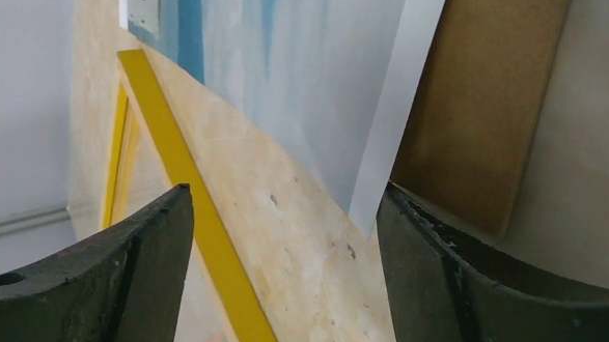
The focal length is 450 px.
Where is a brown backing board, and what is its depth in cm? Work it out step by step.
Position in the image: (463, 153)
Edge pixels: (439, 24), (552, 58)
Size in pixels = √((552 - 439)² + (58 - 24)²) = 118 px
Actual size ≈ 3.1 cm
Depth = focal length × actual size / size in pixels = 450 × 3.1 / 118 = 11.8 cm
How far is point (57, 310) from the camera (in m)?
0.06
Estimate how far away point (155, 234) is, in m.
0.10
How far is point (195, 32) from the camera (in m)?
0.26
